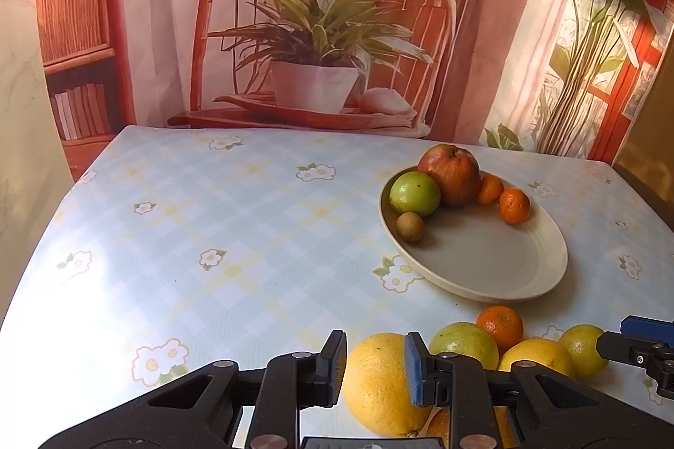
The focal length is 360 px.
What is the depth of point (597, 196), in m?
0.48
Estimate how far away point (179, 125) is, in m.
0.54
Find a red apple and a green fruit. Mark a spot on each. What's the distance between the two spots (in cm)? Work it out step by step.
Red apple: at (452, 166), depth ≈ 34.0 cm
Green fruit: at (416, 191), depth ≈ 32.5 cm
Gap across the image ≈ 4.9 cm
Depth gap = 34.0 − 32.5 = 1.5 cm
Straight-line distance = √(gap across the image² + depth gap²) = √(4.9² + 1.5²) = 5.1 cm
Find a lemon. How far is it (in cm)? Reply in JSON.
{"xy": [547, 352], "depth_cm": 19.9}
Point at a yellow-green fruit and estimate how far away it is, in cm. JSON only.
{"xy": [579, 339], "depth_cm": 23.1}
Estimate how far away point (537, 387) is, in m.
0.08
